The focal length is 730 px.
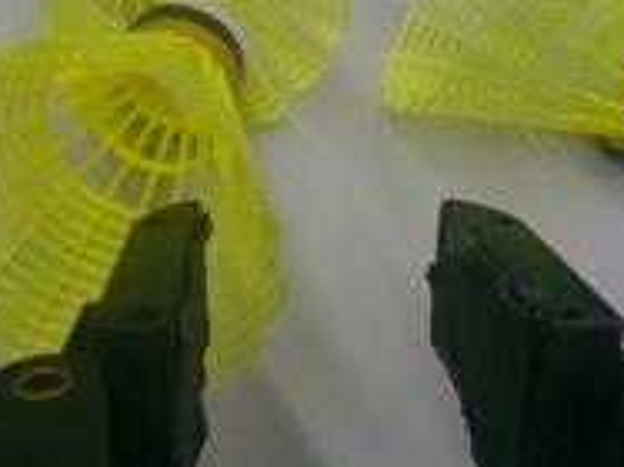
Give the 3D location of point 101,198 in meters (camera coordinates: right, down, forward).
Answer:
(-0.039, -0.007, 0.133)

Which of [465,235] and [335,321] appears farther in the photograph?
[335,321]

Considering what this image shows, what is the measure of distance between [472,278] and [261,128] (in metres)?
0.088

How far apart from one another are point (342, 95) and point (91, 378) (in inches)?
4.98

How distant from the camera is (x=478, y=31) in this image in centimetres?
19.3

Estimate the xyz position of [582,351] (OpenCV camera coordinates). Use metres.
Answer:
(0.026, 0.012, 0.074)

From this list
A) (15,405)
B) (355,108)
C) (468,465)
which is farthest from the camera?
(355,108)

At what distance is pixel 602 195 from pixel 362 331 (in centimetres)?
7.7

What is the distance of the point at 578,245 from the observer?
172 millimetres

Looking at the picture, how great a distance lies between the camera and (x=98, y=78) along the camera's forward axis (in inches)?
5.57

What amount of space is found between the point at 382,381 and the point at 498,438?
0.058 m

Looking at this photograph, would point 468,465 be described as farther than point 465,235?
Yes

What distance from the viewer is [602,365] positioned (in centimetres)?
7.4

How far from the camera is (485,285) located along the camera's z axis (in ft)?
0.286

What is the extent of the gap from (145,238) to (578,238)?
118 mm

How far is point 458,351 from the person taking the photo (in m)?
0.097

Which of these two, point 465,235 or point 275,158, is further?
point 275,158

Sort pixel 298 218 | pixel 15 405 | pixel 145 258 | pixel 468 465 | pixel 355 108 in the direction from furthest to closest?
pixel 355 108
pixel 298 218
pixel 468 465
pixel 145 258
pixel 15 405

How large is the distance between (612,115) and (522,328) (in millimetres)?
114

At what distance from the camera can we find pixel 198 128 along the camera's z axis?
0.142 metres

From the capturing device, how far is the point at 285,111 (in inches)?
6.78

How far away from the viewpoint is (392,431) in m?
0.136

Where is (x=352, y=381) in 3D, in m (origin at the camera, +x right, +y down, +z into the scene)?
(0.007, 0.028, 0.139)
